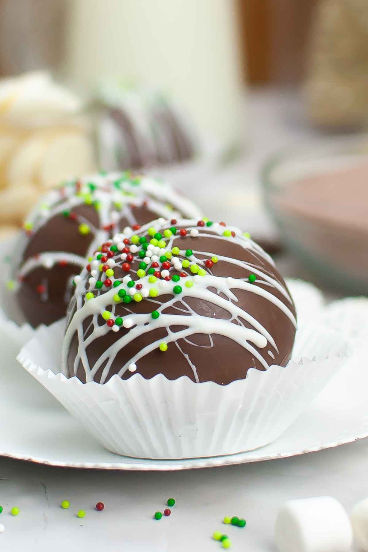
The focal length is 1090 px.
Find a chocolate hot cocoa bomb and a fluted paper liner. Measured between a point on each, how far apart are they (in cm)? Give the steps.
Chocolate hot cocoa bomb: at (180, 308), depth: about 25.7 cm
Fluted paper liner: at (189, 402), depth: about 24.7 cm
Difference in the image plane: about 2.1 cm
Depth difference = 25.7 - 24.7 = 1.0 cm
Total distance = sqrt(difference in the image plane^2 + depth difference^2) = sqrt(2.1^2 + 1.0^2) = 2.3 cm
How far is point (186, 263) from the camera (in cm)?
26.5
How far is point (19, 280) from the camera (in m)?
0.34
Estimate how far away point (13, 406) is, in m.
0.28
